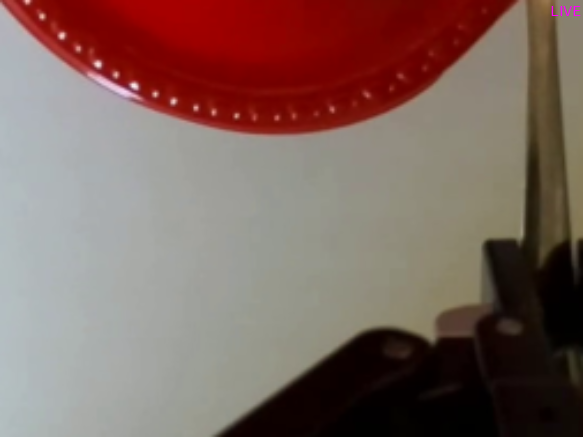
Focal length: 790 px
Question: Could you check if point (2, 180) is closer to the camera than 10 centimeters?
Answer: nope

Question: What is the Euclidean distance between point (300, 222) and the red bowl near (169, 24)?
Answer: 9.2 centimeters

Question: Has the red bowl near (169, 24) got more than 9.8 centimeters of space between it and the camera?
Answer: yep

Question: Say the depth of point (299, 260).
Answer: 29.4 centimeters

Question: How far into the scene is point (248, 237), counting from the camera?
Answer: 28.8 centimeters

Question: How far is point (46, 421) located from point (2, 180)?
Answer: 10.5 centimeters

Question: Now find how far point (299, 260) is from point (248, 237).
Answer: 2.1 centimeters

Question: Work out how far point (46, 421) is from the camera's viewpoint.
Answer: 32.6 centimeters

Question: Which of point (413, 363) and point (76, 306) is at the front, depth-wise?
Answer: point (413, 363)

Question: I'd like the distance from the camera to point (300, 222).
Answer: 28.6 centimeters

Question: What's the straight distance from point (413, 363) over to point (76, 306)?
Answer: 20.8 centimeters

